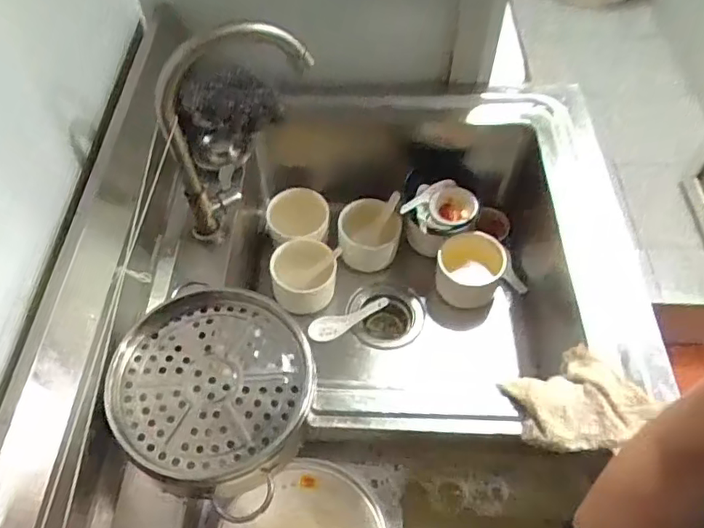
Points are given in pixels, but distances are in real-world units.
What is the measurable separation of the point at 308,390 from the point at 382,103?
46.4 cm

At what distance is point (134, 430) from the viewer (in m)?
0.515

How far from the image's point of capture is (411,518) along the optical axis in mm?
599

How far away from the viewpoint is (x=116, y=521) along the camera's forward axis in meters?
0.515

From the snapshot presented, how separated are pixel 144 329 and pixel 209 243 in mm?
162

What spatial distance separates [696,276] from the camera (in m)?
1.331

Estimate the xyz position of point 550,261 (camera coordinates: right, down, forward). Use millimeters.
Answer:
(303, -4, 904)

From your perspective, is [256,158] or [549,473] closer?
[549,473]

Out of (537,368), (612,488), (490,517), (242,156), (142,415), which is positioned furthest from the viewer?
(537,368)

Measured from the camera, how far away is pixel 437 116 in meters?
0.852

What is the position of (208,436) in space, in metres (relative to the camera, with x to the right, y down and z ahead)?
(-0.130, 0.155, 0.516)

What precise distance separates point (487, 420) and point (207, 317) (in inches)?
11.62

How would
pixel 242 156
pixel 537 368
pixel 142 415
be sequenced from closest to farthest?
pixel 142 415
pixel 242 156
pixel 537 368

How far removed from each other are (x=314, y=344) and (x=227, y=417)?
0.293 meters

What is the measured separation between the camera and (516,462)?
619 mm

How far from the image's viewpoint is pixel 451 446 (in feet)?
2.065

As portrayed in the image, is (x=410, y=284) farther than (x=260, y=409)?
Yes

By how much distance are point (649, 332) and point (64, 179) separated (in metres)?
1.327

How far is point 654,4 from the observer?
5.408 feet

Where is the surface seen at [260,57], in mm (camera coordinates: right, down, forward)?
(-122, -273, 758)

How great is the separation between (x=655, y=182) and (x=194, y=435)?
1426 millimetres

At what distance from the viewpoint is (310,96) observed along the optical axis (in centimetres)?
80.8

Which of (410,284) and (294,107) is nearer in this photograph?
(294,107)
